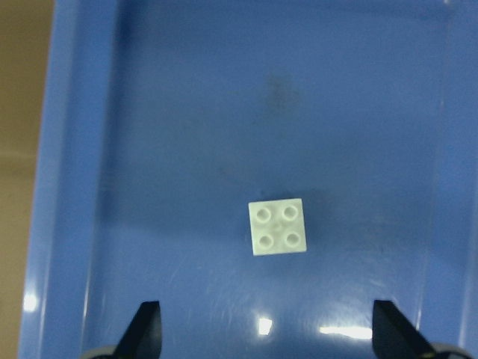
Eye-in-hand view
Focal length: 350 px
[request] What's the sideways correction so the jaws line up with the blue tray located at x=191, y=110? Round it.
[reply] left by 5 cm
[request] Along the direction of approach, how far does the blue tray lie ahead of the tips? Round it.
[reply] 8 cm
